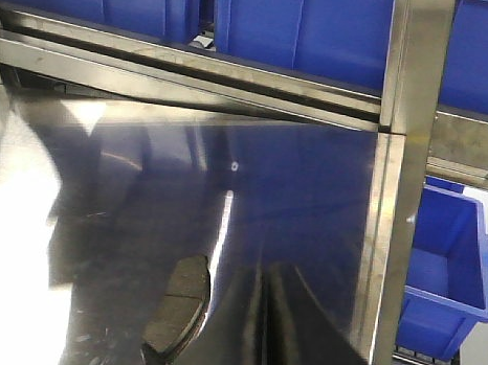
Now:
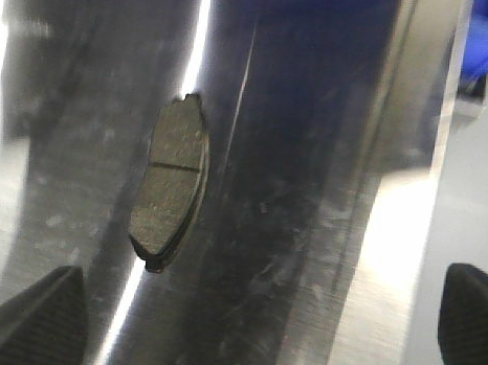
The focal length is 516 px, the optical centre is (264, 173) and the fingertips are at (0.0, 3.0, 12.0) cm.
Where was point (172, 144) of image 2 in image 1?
[183, 282]
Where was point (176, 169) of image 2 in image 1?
[184, 298]
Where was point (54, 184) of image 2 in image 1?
[88, 314]
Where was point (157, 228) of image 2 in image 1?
[165, 335]
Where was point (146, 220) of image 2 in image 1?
[157, 329]
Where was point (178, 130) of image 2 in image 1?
[189, 273]
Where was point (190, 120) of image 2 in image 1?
[198, 268]
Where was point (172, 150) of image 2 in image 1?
[182, 285]
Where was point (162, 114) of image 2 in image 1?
[179, 264]
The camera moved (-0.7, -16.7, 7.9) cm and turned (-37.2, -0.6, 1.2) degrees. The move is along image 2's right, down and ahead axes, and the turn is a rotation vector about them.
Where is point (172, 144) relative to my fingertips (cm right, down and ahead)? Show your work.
In image 1: (183, 282)
Lens distortion: small
Without the rotation = (183, 282) rotated by (37.2, 0.6, -1.2) degrees = (181, -69)
Disparity in y = -69 - 144 = -213 px
Pixels from centre = -69 - 173 = -242 px
Depth = (focal length · move down - pixels from centre · move ahead) / disparity = (516 · (-16.7) - (-242) · 7.9) / (-213) = (-8617.2 - (-1911.8)) / (-213) = -6705.4 / (-213) = 31.5 cm
Right of the camera = (x - centre x) · depth / focal length = (172 - 264) · 31.5 / 516 = -5.6 cm
Down from the camera = (y - centre y) · depth / focal length = (144 - 173) · 31.5 / 516 = -1.8 cm
Offset = (right, down, depth) - fingertips = (-5.6, -1.8, 31.5) - (0.0, 3.0, 12.0) = (-5.6, -4.8, 19.5) cm
Is that point where the fingertips would close? no
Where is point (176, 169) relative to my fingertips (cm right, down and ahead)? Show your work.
In image 1: (184, 298)
Lens distortion: small
Without the rotation = (184, 298) rotated by (37.2, 0.6, -1.2) degrees = (184, -50)
Disparity in y = -50 - 169 = -219 px
Pixels from centre = -50 - 173 = -223 px
Depth = (focal length · move down - pixels from centre · move ahead) / disparity = (516 · (-16.7) - (-223) · 7.9) / (-219) = (-8617.2 - (-1761.7)) / (-219) = -6855.5 / (-219) = 31.3 cm
Right of the camera = (x - centre x) · depth / focal length = (176 - 264) · 31.3 / 516 = -5.3 cm
Down from the camera = (y - centre y) · depth / focal length = (169 - 173) · 31.3 / 516 = -0.2 cm
Offset = (right, down, depth) - fingertips = (-5.3, -0.2, 31.3) - (0.0, 3.0, 12.0) = (-5.3, -3.2, 19.3) cm
Is that point where the fingertips would close? no
